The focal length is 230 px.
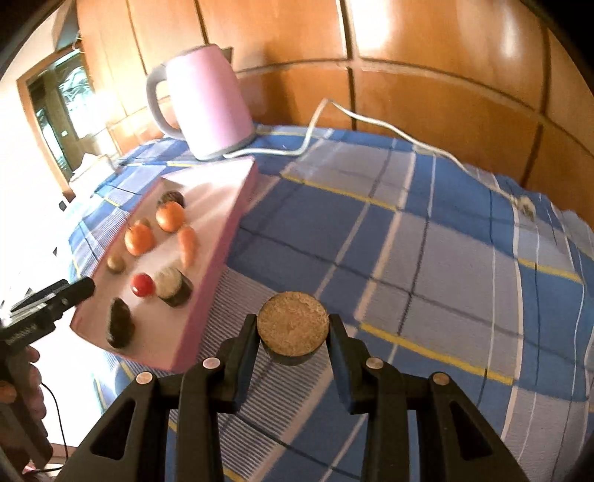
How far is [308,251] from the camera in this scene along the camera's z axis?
0.734ft

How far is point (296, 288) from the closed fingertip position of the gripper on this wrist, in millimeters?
70

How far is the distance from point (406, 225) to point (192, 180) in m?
0.326

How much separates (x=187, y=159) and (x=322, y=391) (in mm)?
510

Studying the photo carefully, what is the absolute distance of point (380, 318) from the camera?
17.0 cm

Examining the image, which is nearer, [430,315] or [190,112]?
[430,315]

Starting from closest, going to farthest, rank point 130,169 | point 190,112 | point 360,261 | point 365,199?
point 360,261
point 365,199
point 190,112
point 130,169

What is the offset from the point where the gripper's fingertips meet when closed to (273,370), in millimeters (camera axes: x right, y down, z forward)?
(-15, 45, 23)

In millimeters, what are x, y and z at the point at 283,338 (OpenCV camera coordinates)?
(-4, 36, 99)

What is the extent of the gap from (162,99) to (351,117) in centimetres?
70.0

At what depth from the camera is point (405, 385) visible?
0.066 m

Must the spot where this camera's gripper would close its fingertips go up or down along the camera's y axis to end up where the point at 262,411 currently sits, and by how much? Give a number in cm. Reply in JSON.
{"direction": "down", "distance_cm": 6.9}

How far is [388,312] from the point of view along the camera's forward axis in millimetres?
172

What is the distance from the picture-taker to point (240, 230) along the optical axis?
25.3cm

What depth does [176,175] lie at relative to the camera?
33.5 centimetres

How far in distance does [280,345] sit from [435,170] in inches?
12.97

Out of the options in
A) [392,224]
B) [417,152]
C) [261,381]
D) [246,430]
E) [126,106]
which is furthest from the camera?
[126,106]

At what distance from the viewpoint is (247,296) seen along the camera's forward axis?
19.8 centimetres

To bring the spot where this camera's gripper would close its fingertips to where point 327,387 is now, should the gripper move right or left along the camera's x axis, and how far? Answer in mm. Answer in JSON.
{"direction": "right", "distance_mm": 24}

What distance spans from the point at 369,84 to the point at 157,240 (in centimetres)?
44.7

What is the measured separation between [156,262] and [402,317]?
10.35 inches

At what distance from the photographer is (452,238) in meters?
0.209

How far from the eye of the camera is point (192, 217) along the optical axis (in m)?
0.281

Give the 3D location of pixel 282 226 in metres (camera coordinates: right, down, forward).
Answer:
(-0.010, -0.035, 0.249)

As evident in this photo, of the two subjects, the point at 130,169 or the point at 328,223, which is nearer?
the point at 328,223

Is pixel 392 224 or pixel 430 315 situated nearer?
pixel 430 315

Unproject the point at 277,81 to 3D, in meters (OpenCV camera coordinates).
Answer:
(-0.033, -0.399, 0.399)
